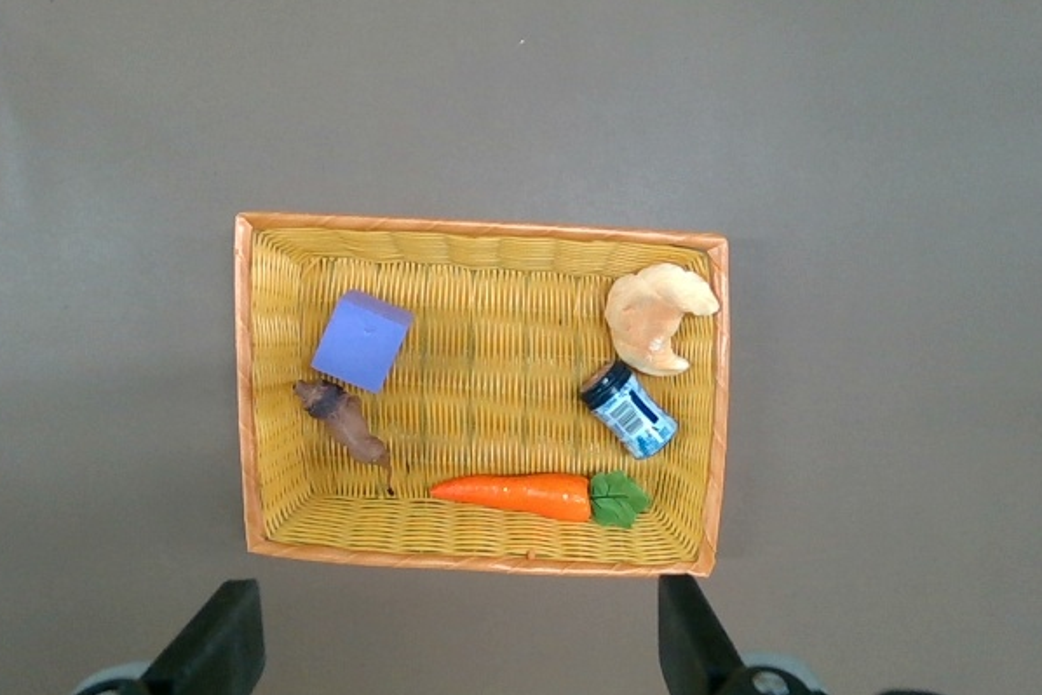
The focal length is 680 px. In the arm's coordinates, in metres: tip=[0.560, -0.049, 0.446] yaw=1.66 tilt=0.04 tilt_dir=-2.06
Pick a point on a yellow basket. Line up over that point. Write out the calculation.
Yellow basket: at (506, 298)
Where the gripper would land: (506, 361)
Gap right in the picture ≈ 0.000 m
Gap up in the picture ≈ 0.056 m
Picture right, in the arm's axes = (cos(yaw), sin(yaw)) = (cos(1.66), sin(1.66)) = (-0.089, 0.996)
Picture up, in the arm's axes = (-sin(yaw), cos(yaw)) = (-0.996, -0.089)
Move = gap right × picture right + gap up × picture up = 0.000 × (-0.089, 0.996) + 0.056 × (-0.996, -0.089) = (-0.056, -0.005) m
New position = tip + move = (0.560, -0.049) + (-0.056, -0.005) = (0.504, -0.054) m
Length of the move = √((-0.056)² + (-0.005)²) = 0.056 m
Already lined up (within 0.02 m)? 0.056 ≥ 0.02, so no
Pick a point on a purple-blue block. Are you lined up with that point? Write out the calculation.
Purple-blue block: at (366, 330)
Where the gripper would land: (506, 361)
Gap right in the picture ≈ -0.108 m
Gap up in the picture ≈ 0.034 m
Picture right, in the arm's axes = (cos(yaw), sin(yaw)) = (cos(1.66), sin(1.66)) = (-0.089, 0.996)
Picture up, in the arm's axes = (-sin(yaw), cos(yaw)) = (-0.996, -0.089)
Move = gap right × picture right + gap up × picture up = -0.108 × (-0.089, 0.996) + 0.034 × (-0.996, -0.089) = (-0.024, -0.111) m
New position = tip + move = (0.560, -0.049) + (-0.024, -0.111) = (0.536, -0.160) m
Length of the move = √((-0.024)² + (-0.111)²) = 0.114 m
Lined up (within 0.02 m)? 0.114 ≥ 0.02, so no
